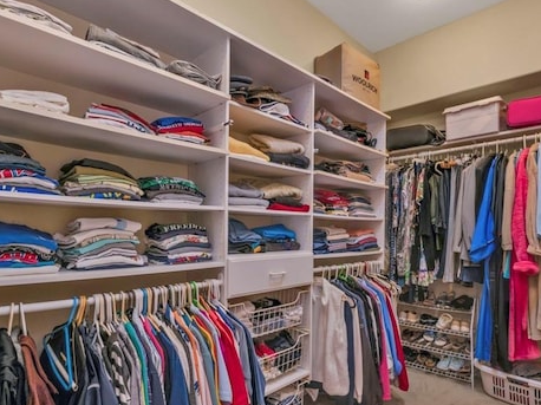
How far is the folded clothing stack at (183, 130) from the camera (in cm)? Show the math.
Endpoints: (150, 124), (206, 134)
True size ≈ 25.2 cm
Size in pixels = √((206 - 150)² + (134 - 124)²) = 57 px
Focal length ≈ 320 px
Depth = focal length · true size / size in pixels = 320 · 25.2 / 57 = 141.5 cm
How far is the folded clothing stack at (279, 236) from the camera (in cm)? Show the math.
Endpoints: (252, 229), (299, 249)
True size ≈ 29.3 cm
Size in pixels = √((299 - 252)² + (249 - 229)²) = 51 px
Depth = focal length · true size / size in pixels = 320 · 29.3 / 51 = 183.8 cm
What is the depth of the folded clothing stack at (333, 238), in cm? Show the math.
Endpoints: (314, 240), (348, 240)
True size ≈ 24.6 cm
Size in pixels = 348 - 314 = 34 px
Depth = focal length · true size / size in pixels = 320 · 24.6 / 34 = 231.5 cm
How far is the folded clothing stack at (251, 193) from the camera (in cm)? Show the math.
Endpoints: (228, 198), (268, 201)
True size ≈ 21.8 cm
Size in pixels = √((268 - 228)² + (201 - 198)²) = 40 px
Depth = focal length · true size / size in pixels = 320 · 21.8 / 40 = 174.4 cm
